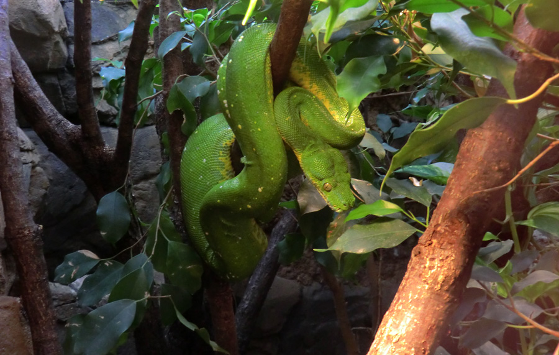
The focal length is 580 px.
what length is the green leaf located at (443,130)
Probably 10.5 cm.

